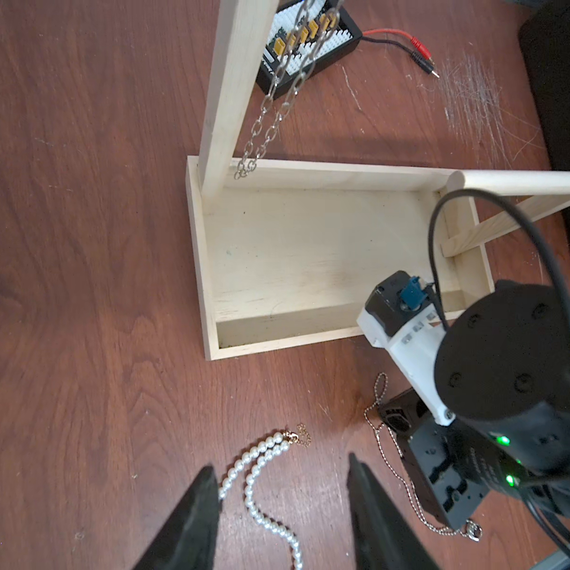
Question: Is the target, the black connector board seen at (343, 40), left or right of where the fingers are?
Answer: Right.

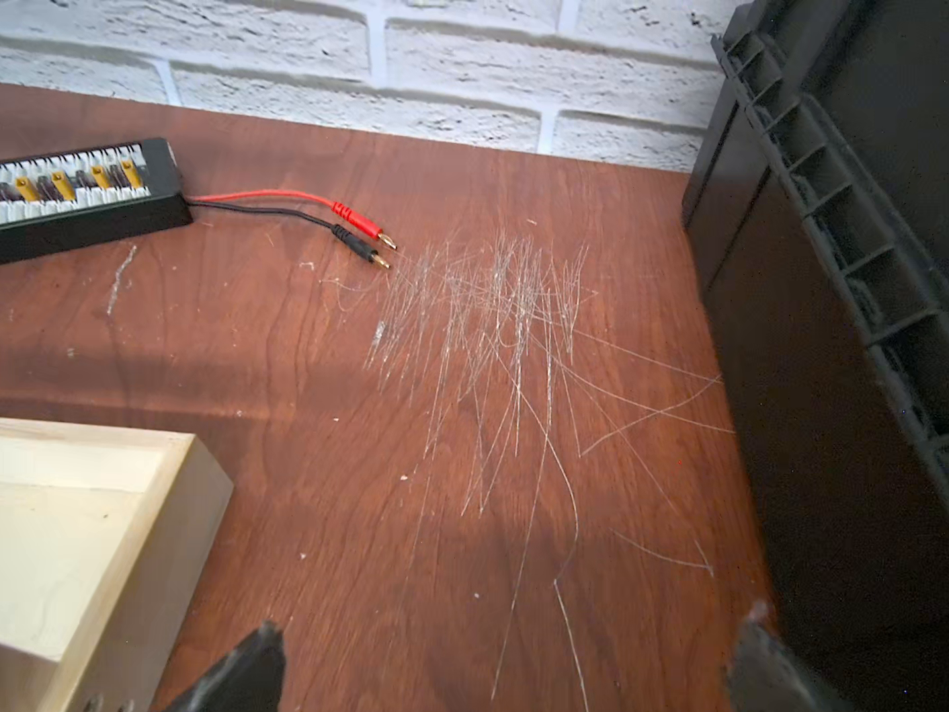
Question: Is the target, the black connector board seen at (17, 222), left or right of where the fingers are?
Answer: Left.

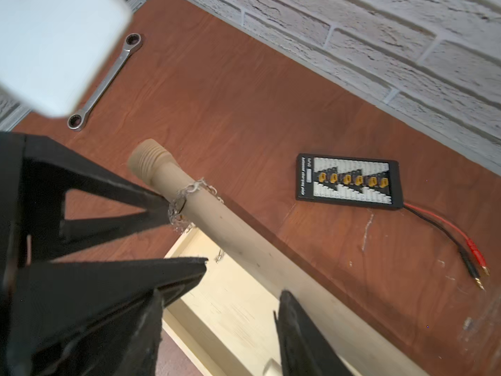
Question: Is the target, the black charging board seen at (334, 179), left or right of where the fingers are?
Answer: Right.

